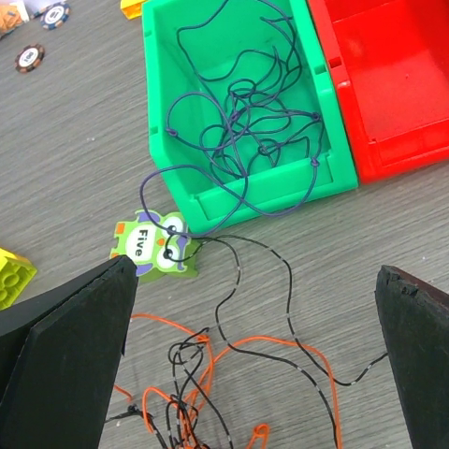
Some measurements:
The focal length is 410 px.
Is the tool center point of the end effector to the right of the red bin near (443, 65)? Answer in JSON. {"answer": false}
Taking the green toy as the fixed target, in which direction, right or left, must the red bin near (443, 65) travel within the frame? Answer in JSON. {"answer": "left"}
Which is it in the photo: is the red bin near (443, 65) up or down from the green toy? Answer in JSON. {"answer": "up"}
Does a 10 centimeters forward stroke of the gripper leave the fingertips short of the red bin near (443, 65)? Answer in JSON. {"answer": true}
